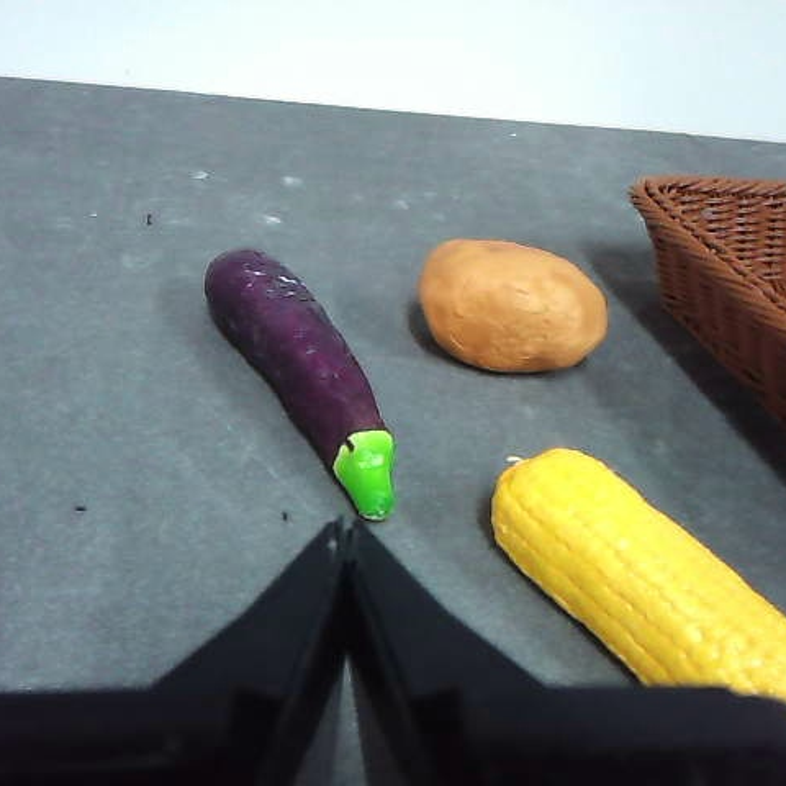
Is a rightward sweep from the image centre the one that risks meeting the basket located at column 781, row 252?
yes
From the camera's perspective, is 'to the right of the brown potato' a wrong description of where the bumpy yellow corn is?
no
Someone faces the lens and wants the bumpy yellow corn. Starting from the brown potato, which way should they reach, their right or left?
left
If the basket located at column 781, row 252 were pushed a little toward the right edge of the frame, would it get farther from the centre?
yes
If the only one of the bumpy yellow corn and the brown potato left unmoved is the one nearest the lens, is the bumpy yellow corn left unmoved?
yes
To focus on the eggplant instead of the bumpy yellow corn, should a photographer set the lens farther or nearer?
farther
